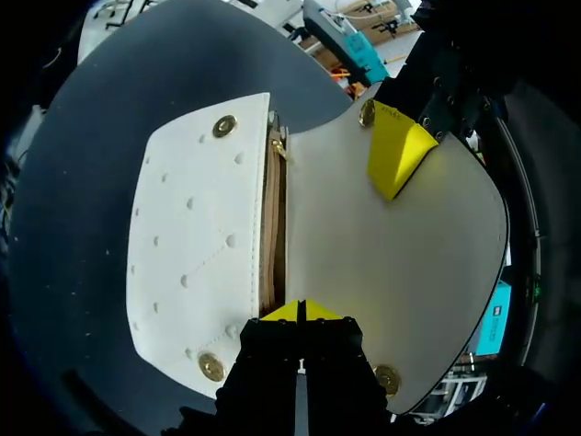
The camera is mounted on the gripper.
deeper object, pixel (432, 336) vs pixel (323, 83): Pixel (323, 83)
depth of pixel (207, 266): 10.6 cm
z offset pixel (246, 198) from pixel (423, 320): 4.5 cm
Distance (pixel (207, 266), pixel (306, 216)): 6.8 cm
camera range to pixel (306, 216): 12.1 cm
range to pixel (184, 168): 12.7 cm
distance from pixel (432, 336) to pixel (423, 320): 1.0 cm
